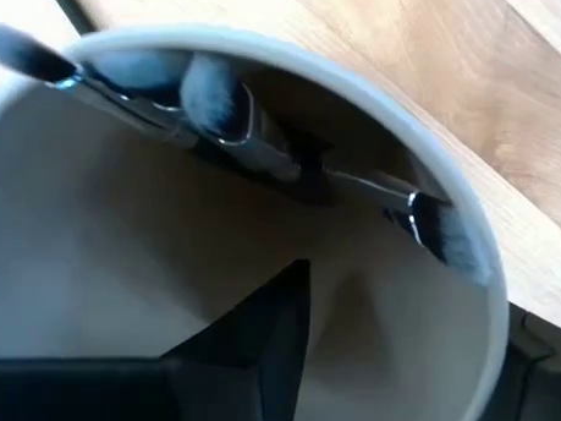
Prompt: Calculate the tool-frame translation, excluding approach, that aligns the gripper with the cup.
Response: Left: 66mm / up: 13mm.

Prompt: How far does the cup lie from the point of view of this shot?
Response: 100mm.

